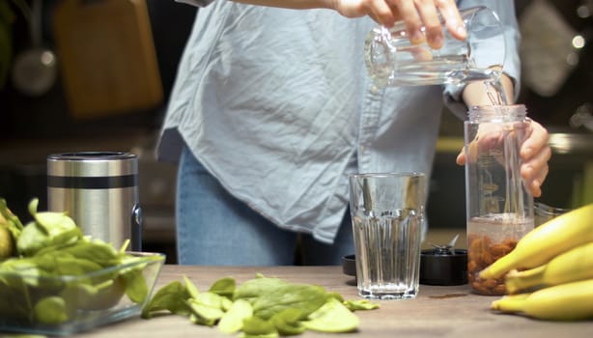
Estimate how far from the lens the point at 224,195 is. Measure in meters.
1.82

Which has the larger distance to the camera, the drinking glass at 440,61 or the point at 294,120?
point at 294,120

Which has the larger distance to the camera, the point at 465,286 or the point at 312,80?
point at 312,80

